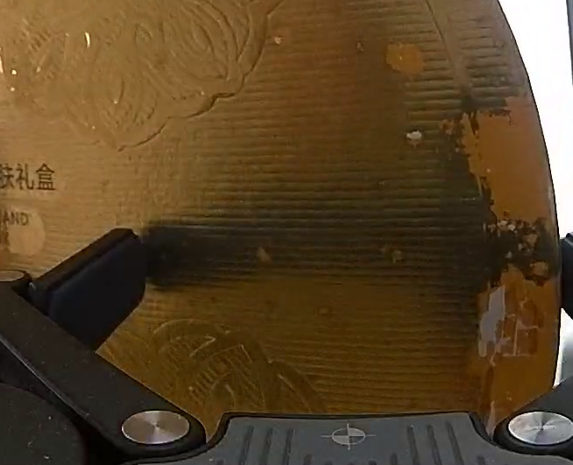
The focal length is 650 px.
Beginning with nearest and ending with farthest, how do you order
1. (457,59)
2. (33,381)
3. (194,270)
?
(33,381), (457,59), (194,270)

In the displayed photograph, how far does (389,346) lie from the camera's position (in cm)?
12.0

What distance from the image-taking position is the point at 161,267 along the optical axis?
0.135 metres

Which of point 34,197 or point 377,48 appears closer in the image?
point 377,48

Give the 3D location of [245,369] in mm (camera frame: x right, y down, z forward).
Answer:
(-8, 28, 131)

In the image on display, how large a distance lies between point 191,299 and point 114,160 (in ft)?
0.109

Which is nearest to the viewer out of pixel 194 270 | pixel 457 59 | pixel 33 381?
pixel 33 381

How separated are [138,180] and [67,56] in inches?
1.30

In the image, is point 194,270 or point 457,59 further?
point 194,270

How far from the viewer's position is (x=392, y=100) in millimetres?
112

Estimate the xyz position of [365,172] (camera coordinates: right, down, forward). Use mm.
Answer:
(14, -11, 117)

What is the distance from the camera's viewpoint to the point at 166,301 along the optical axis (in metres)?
0.136

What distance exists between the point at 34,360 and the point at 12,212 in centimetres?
8.4

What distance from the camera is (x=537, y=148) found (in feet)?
0.346

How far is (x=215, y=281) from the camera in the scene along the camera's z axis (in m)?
0.131

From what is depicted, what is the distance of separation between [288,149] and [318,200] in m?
0.011

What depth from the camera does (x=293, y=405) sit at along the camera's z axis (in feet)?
0.422

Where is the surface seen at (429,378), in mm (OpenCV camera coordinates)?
(26, 28, 118)

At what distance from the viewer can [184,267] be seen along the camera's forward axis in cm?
13.3

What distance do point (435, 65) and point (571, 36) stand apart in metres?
0.547

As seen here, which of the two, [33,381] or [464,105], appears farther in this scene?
[464,105]

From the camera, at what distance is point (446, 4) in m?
0.105
